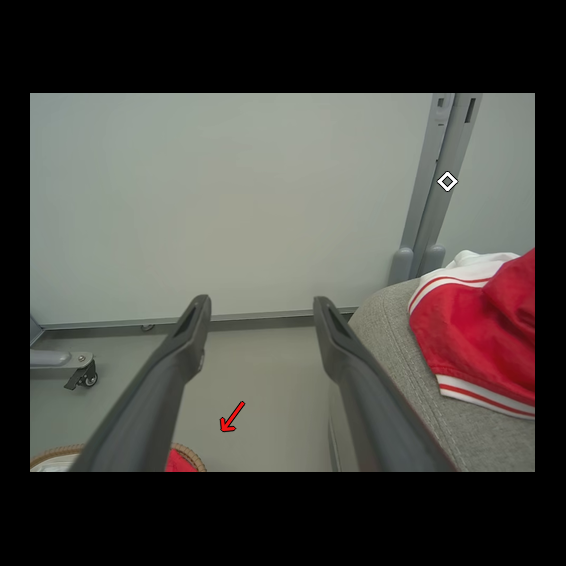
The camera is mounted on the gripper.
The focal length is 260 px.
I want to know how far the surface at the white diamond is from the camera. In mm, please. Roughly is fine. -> 499 millimetres.
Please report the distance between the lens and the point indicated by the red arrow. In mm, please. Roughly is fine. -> 497 millimetres.
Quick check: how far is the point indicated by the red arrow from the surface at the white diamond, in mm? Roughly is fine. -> 634 millimetres.
